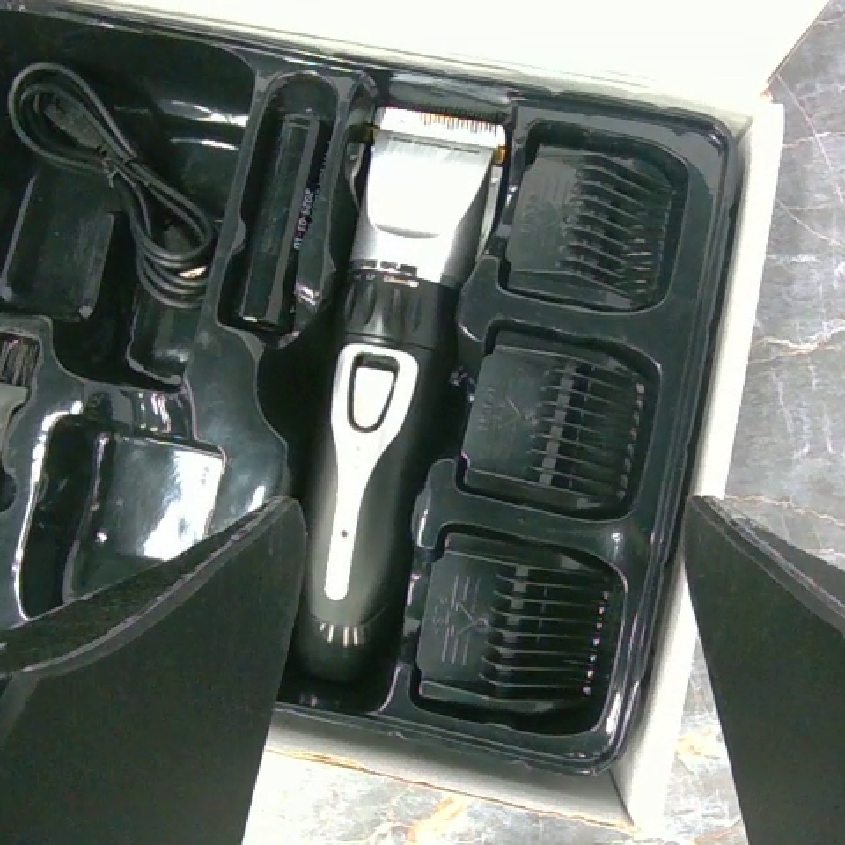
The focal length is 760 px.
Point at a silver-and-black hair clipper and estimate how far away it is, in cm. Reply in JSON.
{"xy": [439, 154], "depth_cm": 24.0}
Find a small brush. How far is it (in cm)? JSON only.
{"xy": [18, 351], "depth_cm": 22.8}
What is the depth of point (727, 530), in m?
0.123
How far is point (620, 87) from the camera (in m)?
0.225
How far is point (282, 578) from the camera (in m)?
0.135
